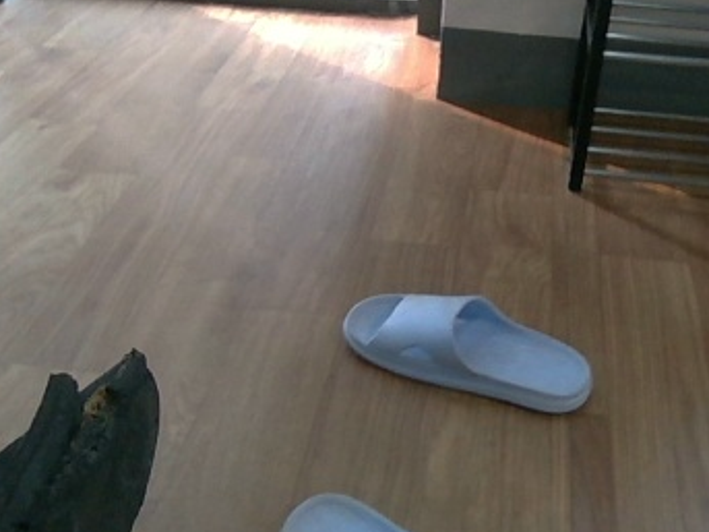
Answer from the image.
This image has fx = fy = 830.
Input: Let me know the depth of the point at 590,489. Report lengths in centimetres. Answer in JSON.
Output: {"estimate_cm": 69.7}
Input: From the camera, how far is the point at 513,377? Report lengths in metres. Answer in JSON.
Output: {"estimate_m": 0.771}
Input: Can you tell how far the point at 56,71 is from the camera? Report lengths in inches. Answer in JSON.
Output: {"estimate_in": 54.6}
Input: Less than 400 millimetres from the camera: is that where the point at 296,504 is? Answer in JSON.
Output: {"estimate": false}
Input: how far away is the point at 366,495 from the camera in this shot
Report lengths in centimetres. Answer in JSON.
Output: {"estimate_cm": 70.6}
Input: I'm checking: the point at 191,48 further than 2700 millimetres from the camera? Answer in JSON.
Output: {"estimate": false}
